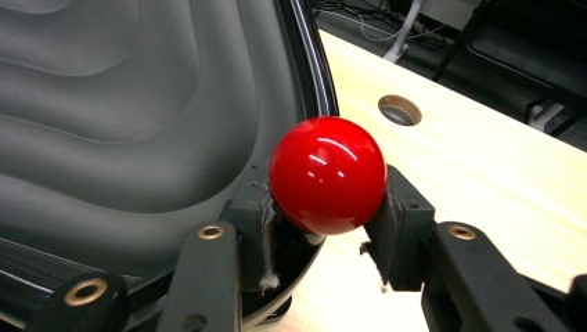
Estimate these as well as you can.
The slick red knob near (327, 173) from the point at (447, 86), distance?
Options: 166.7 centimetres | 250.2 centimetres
166.7 centimetres

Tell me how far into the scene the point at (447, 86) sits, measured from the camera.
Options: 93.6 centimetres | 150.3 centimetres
150.3 centimetres

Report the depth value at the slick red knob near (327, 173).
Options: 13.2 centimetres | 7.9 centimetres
7.9 centimetres

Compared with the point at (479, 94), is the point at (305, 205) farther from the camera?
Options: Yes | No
No

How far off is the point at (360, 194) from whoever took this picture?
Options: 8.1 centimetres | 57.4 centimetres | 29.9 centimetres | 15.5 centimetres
8.1 centimetres

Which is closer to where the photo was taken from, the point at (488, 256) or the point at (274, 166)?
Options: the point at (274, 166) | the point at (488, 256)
the point at (488, 256)

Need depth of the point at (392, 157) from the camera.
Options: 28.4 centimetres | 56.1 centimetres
28.4 centimetres

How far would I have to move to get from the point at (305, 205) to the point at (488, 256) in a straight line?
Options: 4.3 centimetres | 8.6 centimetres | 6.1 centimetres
4.3 centimetres

